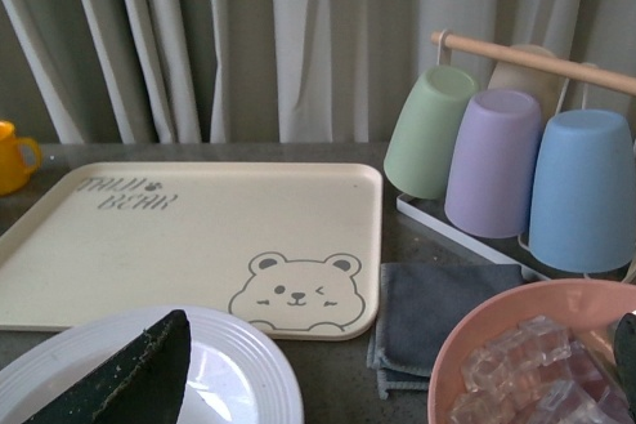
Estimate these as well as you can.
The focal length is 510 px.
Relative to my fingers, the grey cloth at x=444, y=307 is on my right.
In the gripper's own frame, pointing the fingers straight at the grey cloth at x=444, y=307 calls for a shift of 0.058 metres right and 0.201 metres down.
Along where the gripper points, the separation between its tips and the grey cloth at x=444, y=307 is 0.240 metres.
